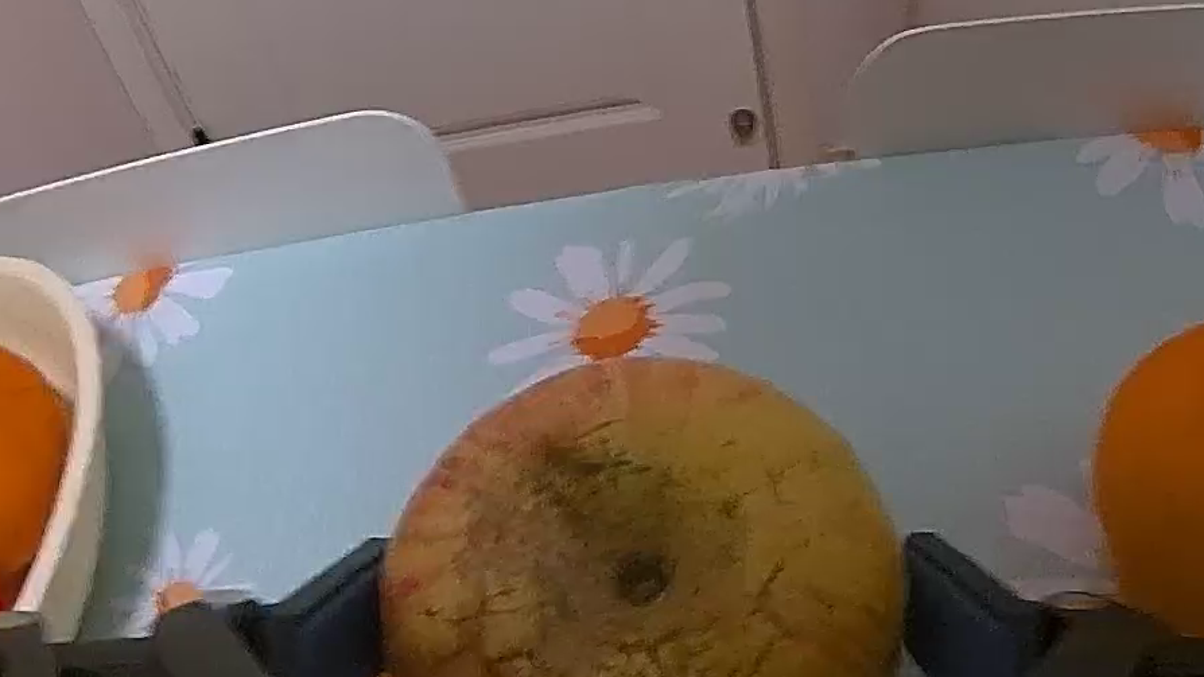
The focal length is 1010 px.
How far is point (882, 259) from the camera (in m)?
0.23
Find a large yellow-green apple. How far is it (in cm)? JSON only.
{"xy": [648, 582], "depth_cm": 11.4}
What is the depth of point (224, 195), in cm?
25.8
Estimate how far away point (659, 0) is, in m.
1.15
